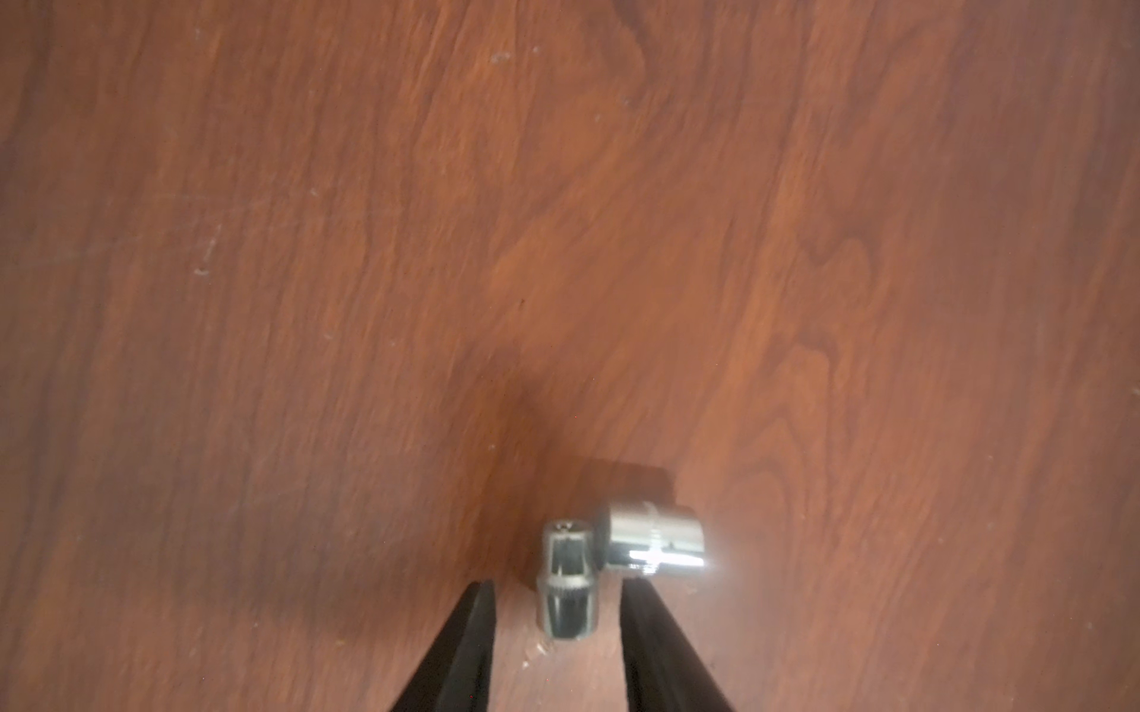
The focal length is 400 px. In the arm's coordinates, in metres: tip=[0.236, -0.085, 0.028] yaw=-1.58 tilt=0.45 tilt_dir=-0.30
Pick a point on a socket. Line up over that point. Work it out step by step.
Socket: at (569, 579)
Where the gripper would land: (561, 581)
Error right in the image ~ 0.002 m
Error up in the image ~ 0.000 m
Image right, in the arm's axes = (cos(yaw), sin(yaw)) = (cos(-1.58), sin(-1.58)) = (-0.009, -1.000)
Image up, in the arm's axes = (-sin(yaw), cos(yaw)) = (1.000, -0.009)
Move = error right * image right + error up * image up = 0.002 * (-0.009, -1.000) + 0.000 * (1.000, -0.009) = (0.000, -0.002) m
Goal = tip + move = (0.236, -0.085) + (0.000, -0.002) = (0.236, -0.087) m
Distance to move = sqrt(0.000**2 + (-0.002)**2) = 0.002 m
Lined up already (within 0.02 m)? 0.002 < 0.02, so yes
